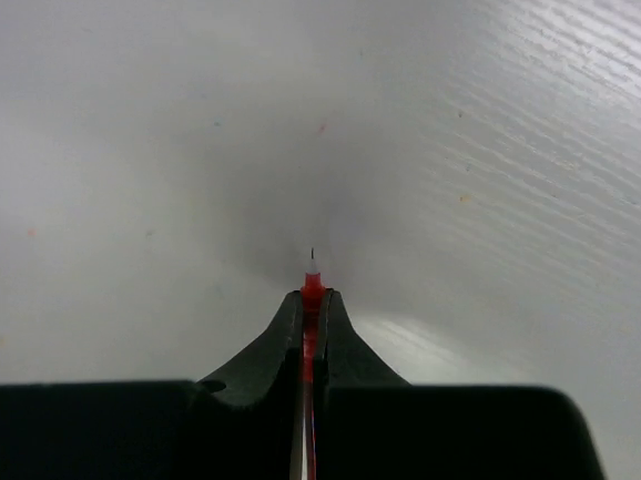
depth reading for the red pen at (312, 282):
158 mm
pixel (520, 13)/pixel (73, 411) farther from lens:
pixel (520, 13)
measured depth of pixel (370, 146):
144 mm
